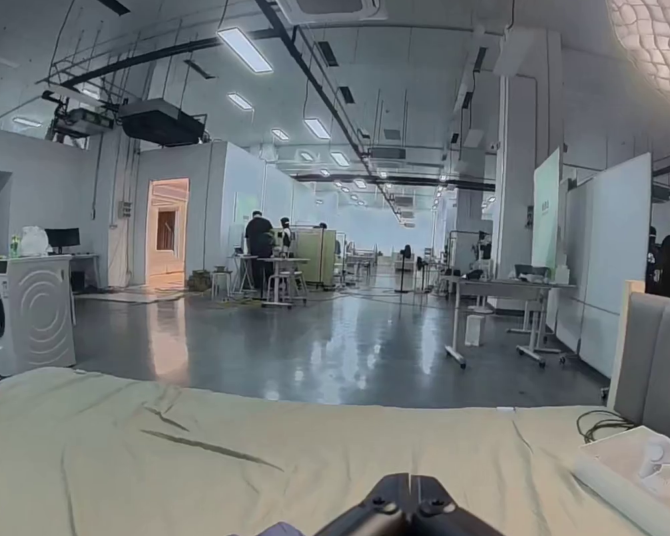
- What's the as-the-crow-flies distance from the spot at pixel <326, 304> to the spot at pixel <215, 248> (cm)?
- About 270.5 cm apart.
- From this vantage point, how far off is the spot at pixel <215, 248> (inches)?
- About 283.7 in from the camera.
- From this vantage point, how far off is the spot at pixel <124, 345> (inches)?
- The spot at pixel <124, 345> sits about 135.6 in away.
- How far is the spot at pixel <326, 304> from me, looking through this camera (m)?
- Roughly 5.938 m.
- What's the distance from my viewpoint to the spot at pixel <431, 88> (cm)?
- It's about 699.8 cm away.
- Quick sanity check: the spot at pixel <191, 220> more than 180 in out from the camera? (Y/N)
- Y
